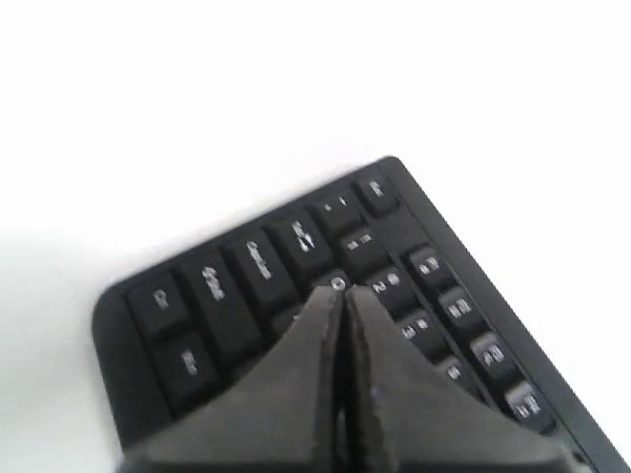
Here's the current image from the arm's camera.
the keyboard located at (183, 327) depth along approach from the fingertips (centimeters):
5.8
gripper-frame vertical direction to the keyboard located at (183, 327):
down
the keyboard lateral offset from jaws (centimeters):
5.5 to the left
